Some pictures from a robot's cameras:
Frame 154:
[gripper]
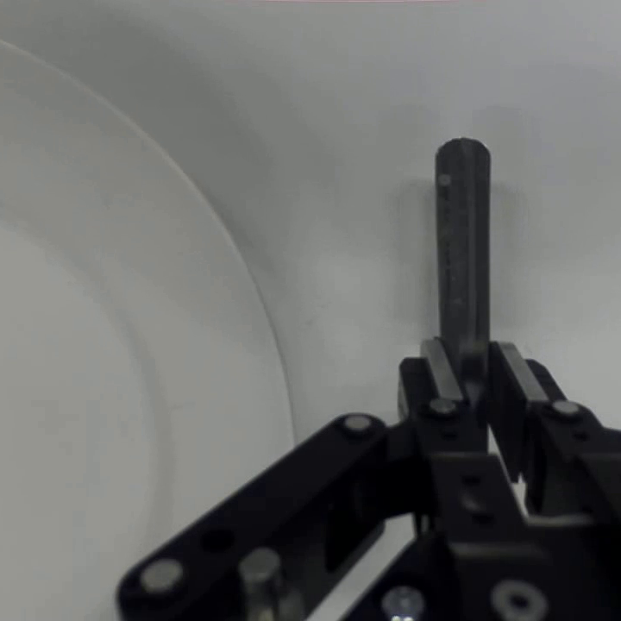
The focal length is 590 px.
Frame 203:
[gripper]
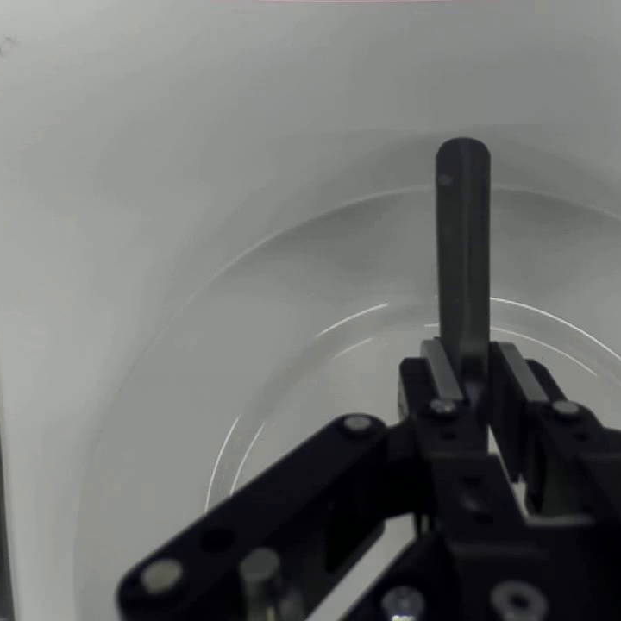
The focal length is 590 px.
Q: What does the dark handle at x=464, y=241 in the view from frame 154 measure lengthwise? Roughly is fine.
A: 6 cm
